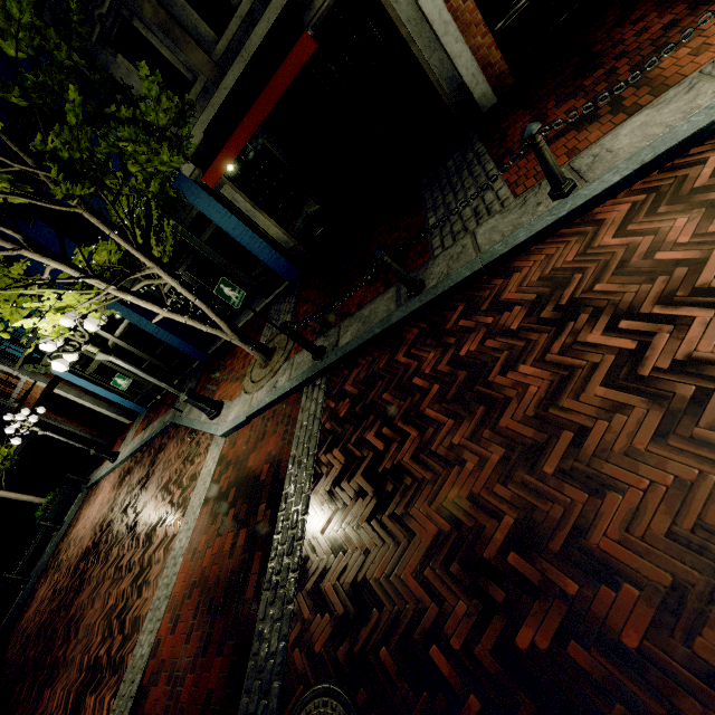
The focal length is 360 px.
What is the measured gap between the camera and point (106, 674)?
5625 mm

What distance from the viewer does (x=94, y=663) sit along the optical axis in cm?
614

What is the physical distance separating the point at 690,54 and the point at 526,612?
564 centimetres

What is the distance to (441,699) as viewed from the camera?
2340 mm

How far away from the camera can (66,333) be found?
6578 mm

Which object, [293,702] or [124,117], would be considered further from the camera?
[124,117]

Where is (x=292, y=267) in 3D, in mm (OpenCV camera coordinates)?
(-1741, -2396, 9523)

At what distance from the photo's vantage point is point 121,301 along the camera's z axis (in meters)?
10.9

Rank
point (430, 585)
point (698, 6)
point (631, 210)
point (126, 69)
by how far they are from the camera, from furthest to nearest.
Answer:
point (126, 69), point (698, 6), point (631, 210), point (430, 585)

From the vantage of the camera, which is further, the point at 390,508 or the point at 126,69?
the point at 126,69

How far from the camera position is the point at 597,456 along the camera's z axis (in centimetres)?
247

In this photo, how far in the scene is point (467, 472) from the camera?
3100mm

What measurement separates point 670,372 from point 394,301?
3399 millimetres

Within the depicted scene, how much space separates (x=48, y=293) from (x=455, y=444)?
6071mm

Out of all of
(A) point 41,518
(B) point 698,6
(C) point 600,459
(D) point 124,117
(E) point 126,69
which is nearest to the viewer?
(C) point 600,459

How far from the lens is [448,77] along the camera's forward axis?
675cm

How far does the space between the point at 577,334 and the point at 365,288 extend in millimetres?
3782

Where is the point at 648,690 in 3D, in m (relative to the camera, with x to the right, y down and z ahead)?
(1.43, 1.64, 1.76)

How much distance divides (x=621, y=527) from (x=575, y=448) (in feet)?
1.85

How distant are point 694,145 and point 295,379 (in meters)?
5.60

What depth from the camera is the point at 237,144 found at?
6.20 meters

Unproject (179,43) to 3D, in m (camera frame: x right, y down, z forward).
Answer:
(-3.27, -5.77, 6.55)

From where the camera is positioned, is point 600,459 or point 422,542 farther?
point 422,542
